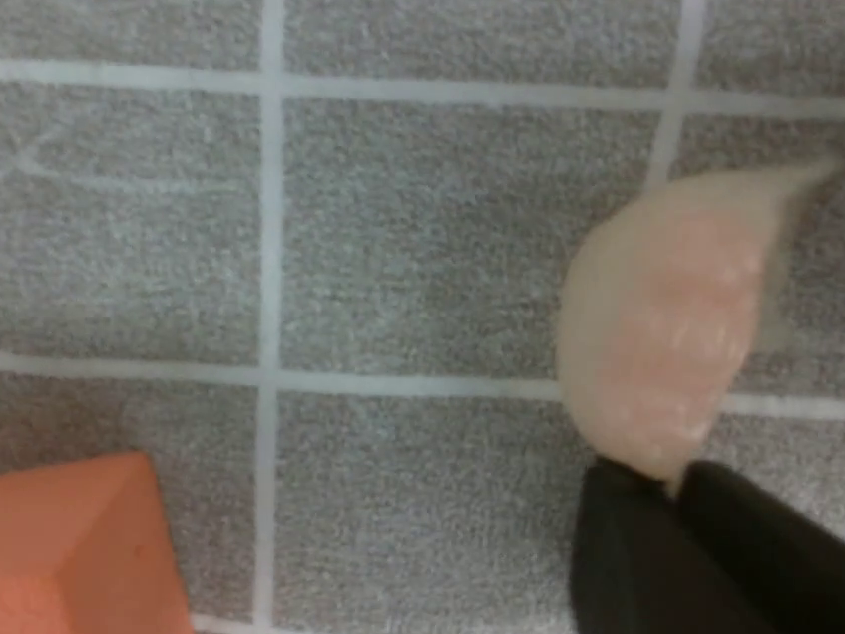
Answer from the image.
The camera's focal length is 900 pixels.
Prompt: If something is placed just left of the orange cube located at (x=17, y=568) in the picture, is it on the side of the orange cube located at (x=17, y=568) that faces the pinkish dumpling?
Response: No.

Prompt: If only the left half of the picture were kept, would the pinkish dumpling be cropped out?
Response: Yes.

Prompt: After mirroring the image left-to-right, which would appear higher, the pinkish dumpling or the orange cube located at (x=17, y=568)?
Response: The pinkish dumpling.

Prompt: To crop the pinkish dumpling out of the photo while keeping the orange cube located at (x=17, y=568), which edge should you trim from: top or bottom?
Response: Top.

